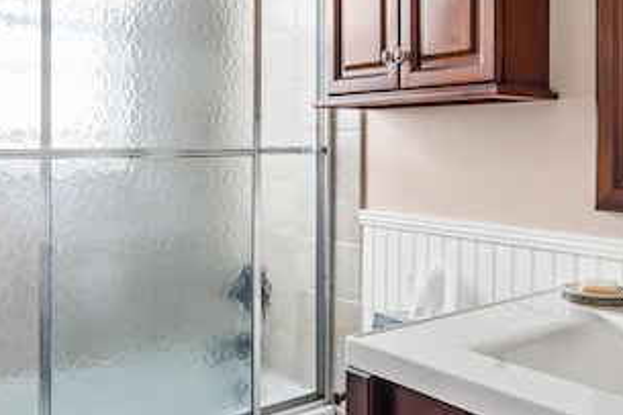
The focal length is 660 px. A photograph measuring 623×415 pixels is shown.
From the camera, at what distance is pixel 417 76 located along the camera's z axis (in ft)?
4.82

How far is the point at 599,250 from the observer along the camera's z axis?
1321mm

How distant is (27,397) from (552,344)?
123 centimetres

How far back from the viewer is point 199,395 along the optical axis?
1930 millimetres

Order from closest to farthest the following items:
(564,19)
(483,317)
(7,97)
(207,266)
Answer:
(483,317) < (564,19) < (7,97) < (207,266)

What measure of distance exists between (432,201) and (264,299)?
2.04ft

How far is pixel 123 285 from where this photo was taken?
1782mm

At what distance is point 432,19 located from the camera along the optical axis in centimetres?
143

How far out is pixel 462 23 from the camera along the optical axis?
1.36 metres

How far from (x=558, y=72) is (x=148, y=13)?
3.47ft

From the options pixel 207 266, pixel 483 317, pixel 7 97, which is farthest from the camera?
pixel 207 266

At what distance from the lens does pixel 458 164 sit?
1.65 m

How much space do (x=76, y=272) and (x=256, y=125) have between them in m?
0.63

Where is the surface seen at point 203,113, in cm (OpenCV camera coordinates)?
(-30, -27, 188)

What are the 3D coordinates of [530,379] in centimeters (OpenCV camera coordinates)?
(27, 21, 82)

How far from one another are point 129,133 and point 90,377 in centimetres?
62

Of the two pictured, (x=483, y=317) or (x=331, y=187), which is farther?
(x=331, y=187)

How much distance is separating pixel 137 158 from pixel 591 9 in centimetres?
116

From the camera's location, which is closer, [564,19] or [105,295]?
[564,19]

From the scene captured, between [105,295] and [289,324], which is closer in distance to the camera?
[105,295]

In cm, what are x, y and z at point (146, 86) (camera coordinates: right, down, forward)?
(-43, -32, 178)

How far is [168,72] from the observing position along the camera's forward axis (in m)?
1.81

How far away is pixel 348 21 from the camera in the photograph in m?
1.65
